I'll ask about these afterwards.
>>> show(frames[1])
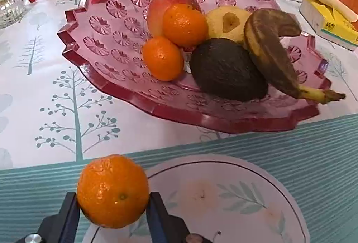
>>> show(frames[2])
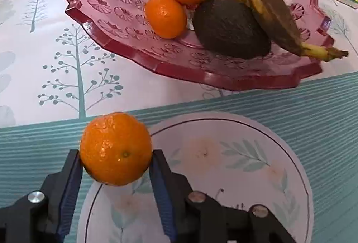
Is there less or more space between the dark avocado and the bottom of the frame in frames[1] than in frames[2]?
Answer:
less
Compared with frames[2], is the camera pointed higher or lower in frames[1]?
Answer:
higher
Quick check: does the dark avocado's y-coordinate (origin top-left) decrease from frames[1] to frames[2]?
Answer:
yes
